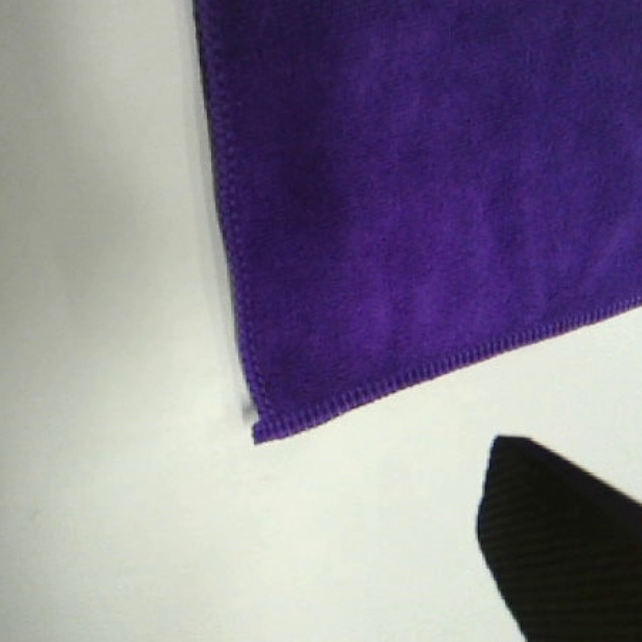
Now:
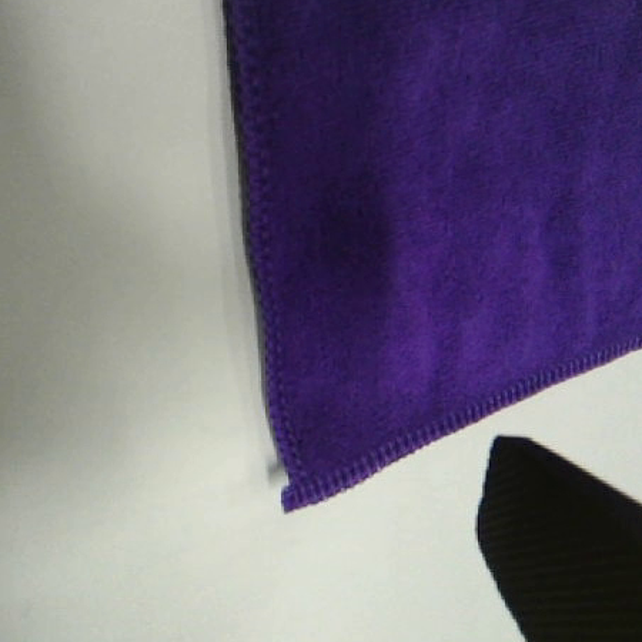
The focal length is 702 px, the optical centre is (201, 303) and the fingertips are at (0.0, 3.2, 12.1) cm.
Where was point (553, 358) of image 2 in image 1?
[505, 327]
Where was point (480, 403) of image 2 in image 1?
[435, 362]
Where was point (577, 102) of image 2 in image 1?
[512, 98]
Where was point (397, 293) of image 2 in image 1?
[352, 258]
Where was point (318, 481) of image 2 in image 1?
[285, 419]
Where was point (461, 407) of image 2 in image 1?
[417, 365]
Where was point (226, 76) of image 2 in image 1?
[197, 71]
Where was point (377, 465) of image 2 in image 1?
[338, 410]
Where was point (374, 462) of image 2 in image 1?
[336, 407]
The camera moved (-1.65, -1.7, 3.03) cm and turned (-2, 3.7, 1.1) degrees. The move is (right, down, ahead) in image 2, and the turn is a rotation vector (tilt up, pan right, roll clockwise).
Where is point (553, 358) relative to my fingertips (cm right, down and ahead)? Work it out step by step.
Match in image 1: (505, 327)
Lens distortion: small
Without the rotation = (505, 327) rotated by (2, -3.7, -1.1) degrees = (453, 297)
Shift in x = 453 - 553 = -100 px
Pixels from centre = 453 - 201 = 252 px
Depth = (focal length * move right - pixels from centre * move ahead) / shift = (702 * (-1.65) - 252 * 3.03) / (-100) = (-1158.3 - 763.56) / (-100) = -1921.86 / (-100) = 19.2 cm
Right of the camera = (x - centre x) * depth / focal length = (553 - 201) * 19.2 / 702 = 9.6 cm
Down from the camera = (y - centre y) * depth / focal length = (358 - 303) * 19.2 / 702 = 1.5 cm
Offset = (right, down, depth) - fingertips = (9.6, 1.5, 19.2) - (0.0, 3.2, 12.1) = (9.6, -1.7, 7.1) cm
Between the fingers? no
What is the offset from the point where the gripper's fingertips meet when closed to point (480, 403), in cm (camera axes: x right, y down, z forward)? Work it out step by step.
Match in image 1: (435, 362)
Lens distortion: small
Without the rotation = (435, 362) rotated by (2, -3.7, -1.1) degrees = (386, 333)
Shift in x = 386 - 480 = -94 px
Pixels from centre = 386 - 201 = 185 px
Depth = (focal length * move right - pixels from centre * move ahead) / shift = (702 * (-1.65) - 185 * 3.03) / (-94) = (-1158.3 - 560.55) / (-94) = -1718.85 / (-94) = 18.3 cm
Right of the camera = (x - centre x) * depth / focal length = (480 - 201) * 18.3 / 702 = 7.3 cm
Down from the camera = (y - centre y) * depth / focal length = (403 - 303) * 18.3 / 702 = 2.6 cm
Offset = (right, down, depth) - fingertips = (7.3, 2.6, 18.3) - (0.0, 3.2, 12.1) = (7.3, -0.6, 6.2) cm
Between the fingers? no
